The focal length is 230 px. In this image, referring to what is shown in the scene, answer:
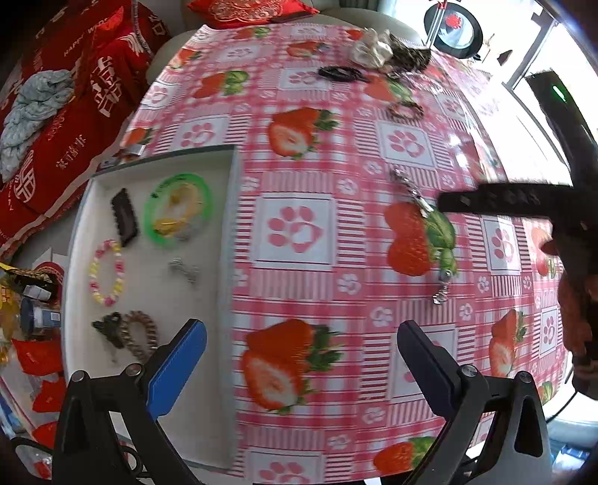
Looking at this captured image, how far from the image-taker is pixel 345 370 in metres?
0.175

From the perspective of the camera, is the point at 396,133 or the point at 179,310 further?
the point at 396,133

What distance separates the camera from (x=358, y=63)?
0.282 m

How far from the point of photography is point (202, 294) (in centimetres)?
18.4

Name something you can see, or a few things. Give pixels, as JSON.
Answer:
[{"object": "green ring", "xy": [177, 208]}, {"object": "pastel bead bracelet", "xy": [105, 272]}]

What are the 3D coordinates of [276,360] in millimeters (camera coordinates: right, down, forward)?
(-21, 88, 177)

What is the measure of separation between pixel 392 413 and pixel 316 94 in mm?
376

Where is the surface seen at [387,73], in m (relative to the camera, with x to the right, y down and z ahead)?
(0.142, -0.302, 0.275)

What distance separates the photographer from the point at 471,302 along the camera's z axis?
18.8 centimetres

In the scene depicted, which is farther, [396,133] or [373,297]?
[396,133]

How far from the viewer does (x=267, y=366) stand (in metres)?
0.175

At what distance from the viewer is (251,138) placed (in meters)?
0.233

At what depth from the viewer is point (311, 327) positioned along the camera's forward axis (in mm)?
184

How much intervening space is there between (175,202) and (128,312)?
0.122 metres

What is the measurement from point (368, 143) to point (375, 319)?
0.616ft

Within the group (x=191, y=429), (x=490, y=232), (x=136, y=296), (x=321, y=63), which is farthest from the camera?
(x=321, y=63)

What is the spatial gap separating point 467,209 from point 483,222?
0.396ft

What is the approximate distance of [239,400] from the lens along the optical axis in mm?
167
